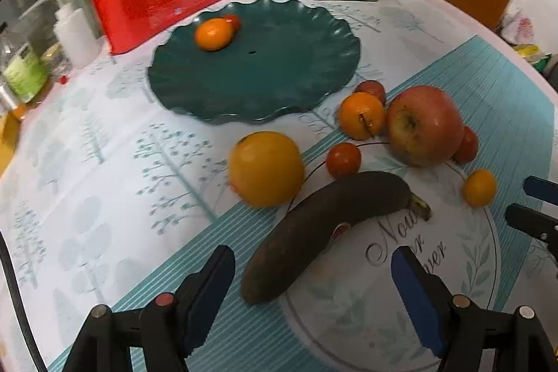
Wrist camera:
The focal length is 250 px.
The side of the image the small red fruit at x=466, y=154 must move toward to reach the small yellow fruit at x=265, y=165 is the left.
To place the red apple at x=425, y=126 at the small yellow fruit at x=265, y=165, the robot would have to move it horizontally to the left in the image.
